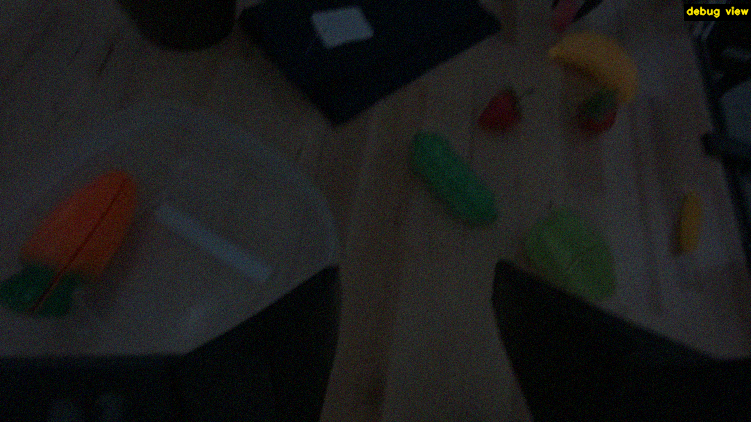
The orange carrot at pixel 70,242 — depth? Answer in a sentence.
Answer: I'd estimate 0.202m.
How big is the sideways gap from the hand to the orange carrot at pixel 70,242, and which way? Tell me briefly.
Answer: 0.176m left, more or less.
